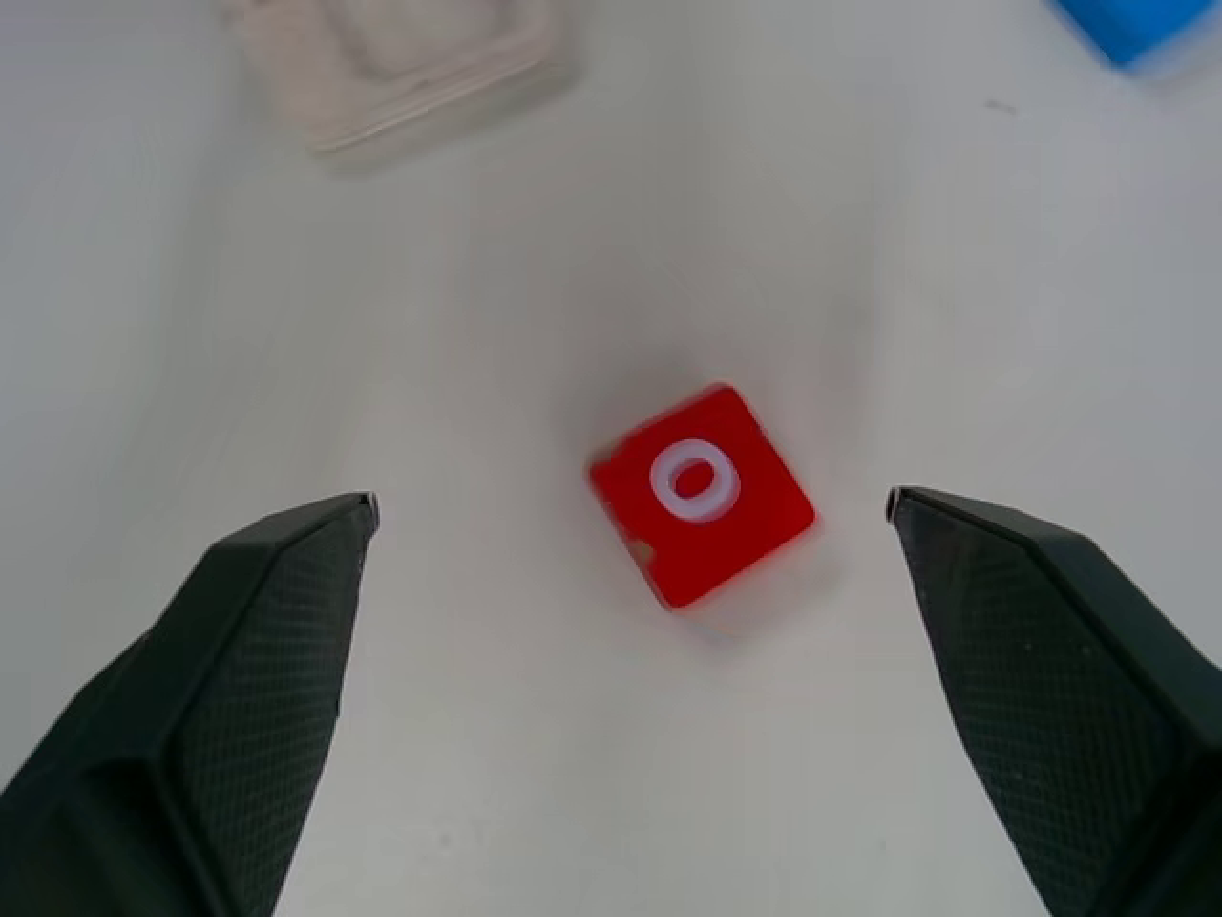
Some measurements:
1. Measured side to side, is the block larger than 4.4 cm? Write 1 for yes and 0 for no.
0
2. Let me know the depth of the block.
approximately 13.7 cm
